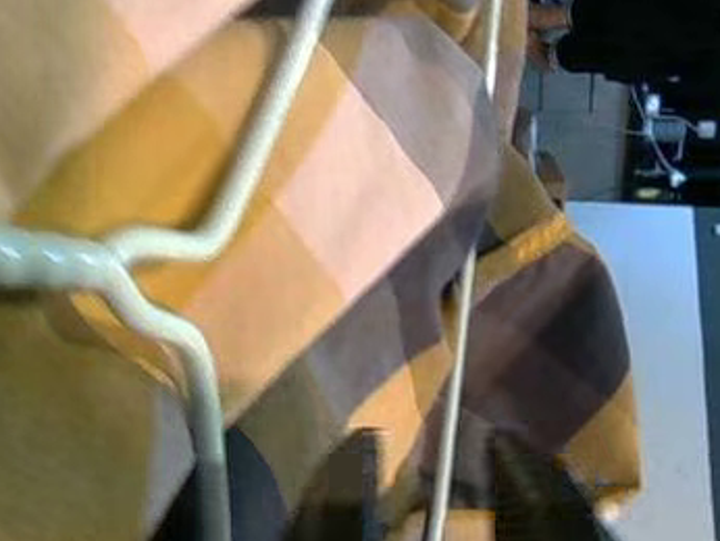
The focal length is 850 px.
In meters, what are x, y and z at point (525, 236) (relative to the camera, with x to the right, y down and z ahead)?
(0.050, -0.011, 0.259)

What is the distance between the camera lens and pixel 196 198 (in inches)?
4.11

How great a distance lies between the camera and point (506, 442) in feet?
0.339

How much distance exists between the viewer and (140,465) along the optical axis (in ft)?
0.302

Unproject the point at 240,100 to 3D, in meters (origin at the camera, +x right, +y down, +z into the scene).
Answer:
(-0.016, -0.022, 0.111)

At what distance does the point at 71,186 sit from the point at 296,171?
0.127 ft

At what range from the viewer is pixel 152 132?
0.323 ft

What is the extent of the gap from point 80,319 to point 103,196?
0.014 m

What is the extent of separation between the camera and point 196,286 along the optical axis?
0.105 m

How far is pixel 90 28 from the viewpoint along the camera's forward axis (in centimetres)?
8.9

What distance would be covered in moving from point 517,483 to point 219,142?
0.183 ft

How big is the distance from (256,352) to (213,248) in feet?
0.055

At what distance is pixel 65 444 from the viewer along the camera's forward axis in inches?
3.31

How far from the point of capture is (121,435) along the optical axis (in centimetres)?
9.1

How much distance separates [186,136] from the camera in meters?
0.103

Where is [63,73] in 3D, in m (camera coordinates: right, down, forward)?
(-0.030, -0.020, 0.087)
